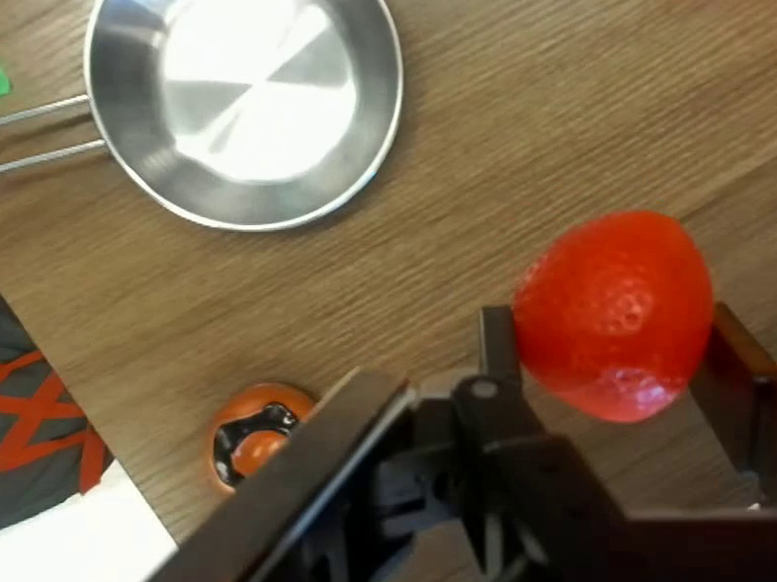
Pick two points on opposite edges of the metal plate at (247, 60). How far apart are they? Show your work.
Physical size: about 13.6 cm
Edge pixels: (86, 74), (402, 74)
Size in the image = 402 - 86 = 316 px
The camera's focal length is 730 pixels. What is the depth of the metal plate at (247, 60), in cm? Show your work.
Depth = focal length * physical size / size in the image = 730 * 13.6 / 316 = 31.4 cm
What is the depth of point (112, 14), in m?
0.31
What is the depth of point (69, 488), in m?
0.96
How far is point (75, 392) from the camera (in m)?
0.36
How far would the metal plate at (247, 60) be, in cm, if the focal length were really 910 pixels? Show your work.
Depth = focal length * physical size / size in the image = 910 * 13.6 / 316 = 39.2 cm
